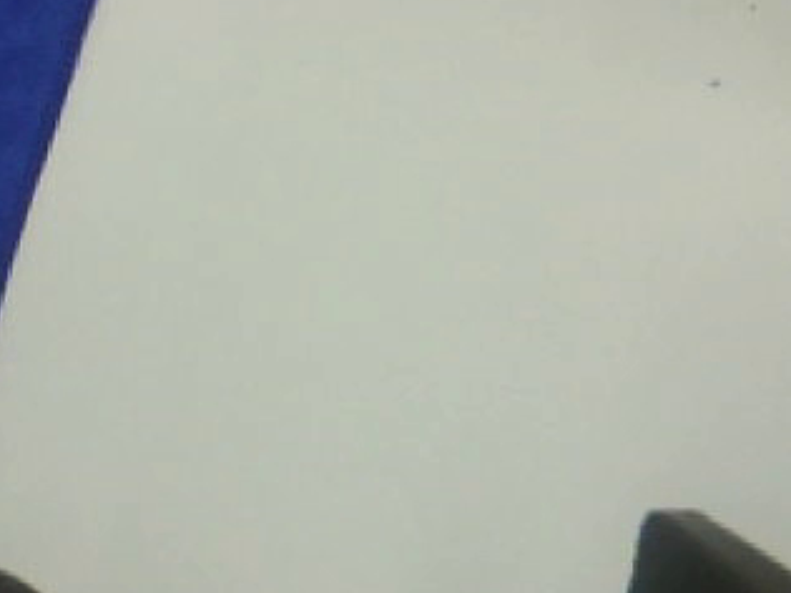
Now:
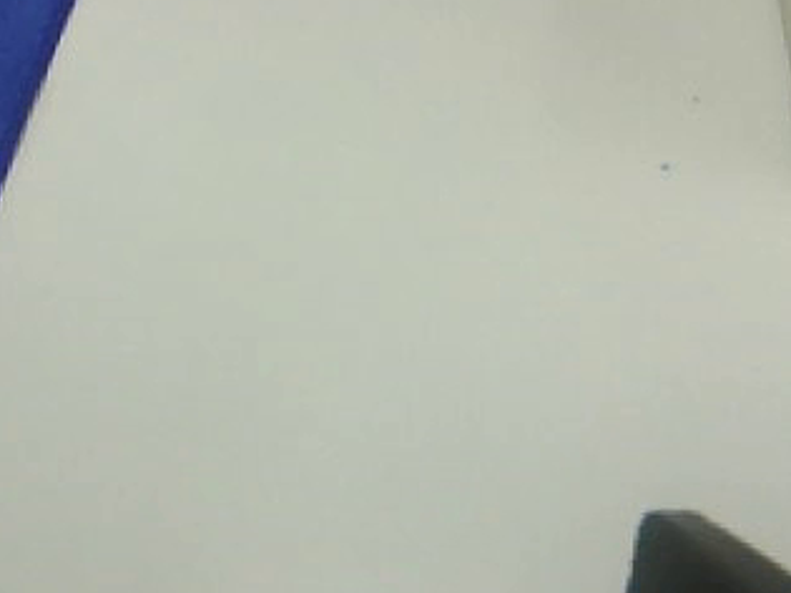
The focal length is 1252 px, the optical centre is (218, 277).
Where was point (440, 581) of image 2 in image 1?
[470, 501]
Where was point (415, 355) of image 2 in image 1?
[455, 282]
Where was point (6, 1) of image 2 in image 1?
out of view
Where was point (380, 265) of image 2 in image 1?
[424, 189]
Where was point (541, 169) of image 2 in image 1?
[587, 86]
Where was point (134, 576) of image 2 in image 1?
[191, 494]
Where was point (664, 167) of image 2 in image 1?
[711, 82]
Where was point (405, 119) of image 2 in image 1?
[454, 33]
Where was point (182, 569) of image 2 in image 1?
[234, 487]
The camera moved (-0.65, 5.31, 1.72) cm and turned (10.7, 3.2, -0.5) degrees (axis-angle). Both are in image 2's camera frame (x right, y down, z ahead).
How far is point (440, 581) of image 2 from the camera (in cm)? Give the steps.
In image 1: (470, 501)
Lens distortion: small
Corrected for the turn = (470, 501) rotated by (-10.7, -3.2, 0.5) degrees = (406, 752)
Parallax in y = 752 - 581 = 171 px
Pixels from centre = 752 - 277 = 475 px
Depth = (focal length * move down - pixels from centre * move ahead) / parallax = (1252 * 5.31 - 475 * 1.72) / 171 = (6648.12 - 817) / 171 = 5831.12 / 171 = 34.1 cm
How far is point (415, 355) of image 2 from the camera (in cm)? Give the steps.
In image 1: (455, 282)
Lens distortion: small
Corrected for the turn = (455, 282) rotated by (-10.7, -3.2, 0.5) degrees = (386, 519)
Parallax in y = 519 - 355 = 164 px
Pixels from centre = 519 - 277 = 242 px
Depth = (focal length * move down - pixels from centre * move ahead) / parallax = (1252 * 5.31 - 242 * 1.72) / 164 = (6648.12 - 416.24) / 164 = 6231.88 / 164 = 38.0 cm
